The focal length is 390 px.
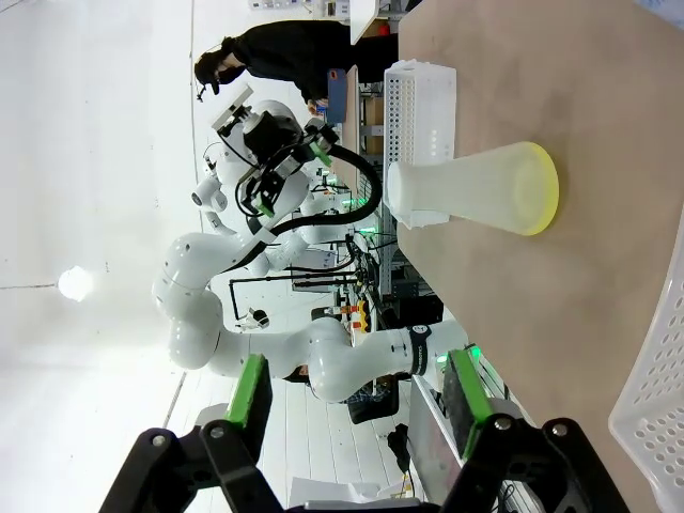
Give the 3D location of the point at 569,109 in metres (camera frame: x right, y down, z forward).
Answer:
(0.223, -0.152, 0.318)

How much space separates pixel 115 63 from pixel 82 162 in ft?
3.957

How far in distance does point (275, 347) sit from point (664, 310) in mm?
827

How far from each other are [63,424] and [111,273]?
198.3 cm

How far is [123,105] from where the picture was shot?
11.769ft

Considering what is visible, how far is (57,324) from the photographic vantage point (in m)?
4.060

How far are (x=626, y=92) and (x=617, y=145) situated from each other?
0.158 ft

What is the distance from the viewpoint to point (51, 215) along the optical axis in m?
3.686

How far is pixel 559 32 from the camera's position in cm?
30.1

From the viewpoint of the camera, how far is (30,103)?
3187 millimetres

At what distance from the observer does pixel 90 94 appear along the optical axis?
11.246ft

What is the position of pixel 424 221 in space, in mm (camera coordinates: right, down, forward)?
(138, -70, 652)

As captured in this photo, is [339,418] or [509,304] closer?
[509,304]

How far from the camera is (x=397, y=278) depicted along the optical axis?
6.982 ft

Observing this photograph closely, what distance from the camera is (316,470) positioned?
265.9 cm

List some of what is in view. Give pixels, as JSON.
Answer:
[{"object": "flask", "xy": [481, 191]}]

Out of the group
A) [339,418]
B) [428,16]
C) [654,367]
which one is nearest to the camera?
[654,367]

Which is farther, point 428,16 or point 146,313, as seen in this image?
point 146,313
